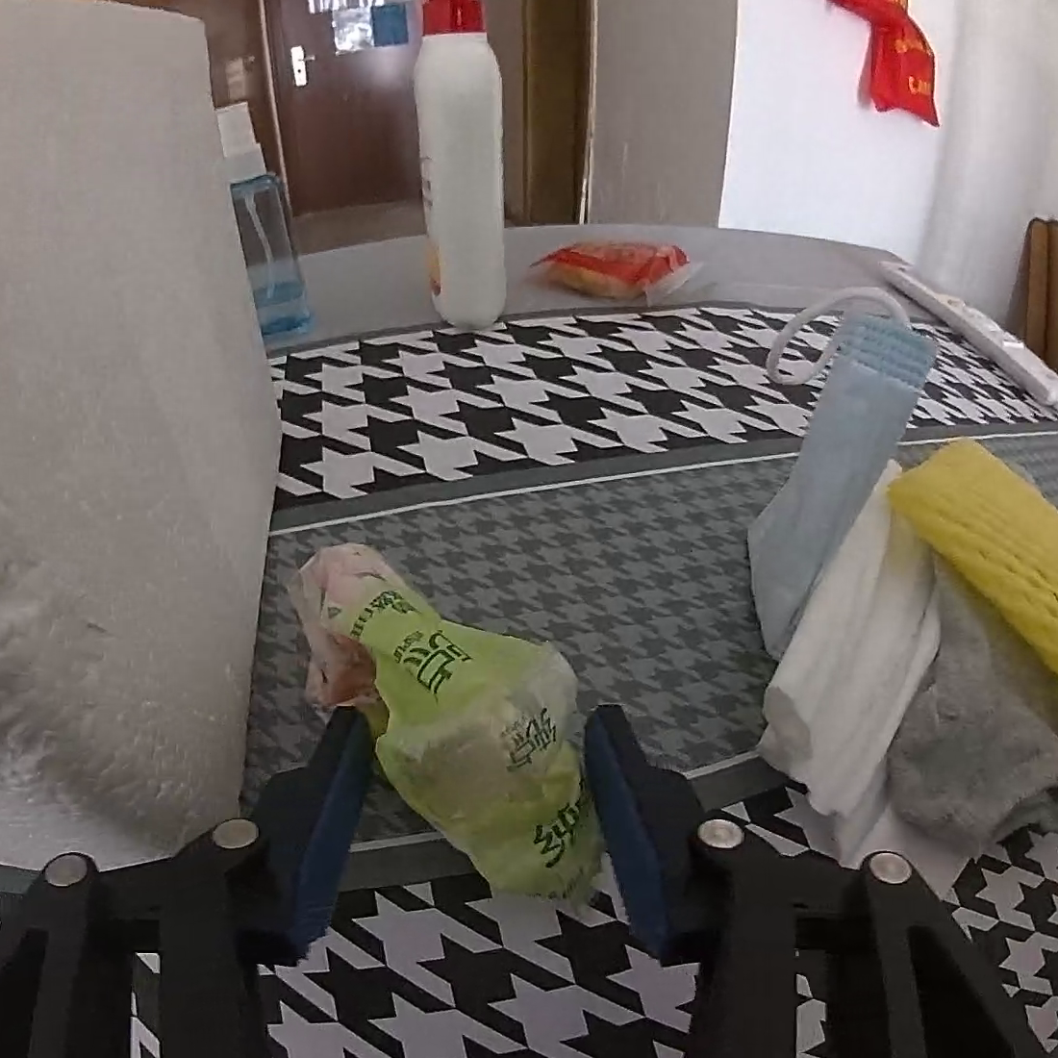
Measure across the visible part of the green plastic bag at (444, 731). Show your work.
Physical size ≈ 3.6 cm
Edges: (392, 784), (532, 643)
Size in pixels = √((532 − 392)² + (784 − 643)²) = 199 px
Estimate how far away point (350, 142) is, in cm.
276.9
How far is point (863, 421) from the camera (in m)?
0.110
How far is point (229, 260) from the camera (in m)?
0.147
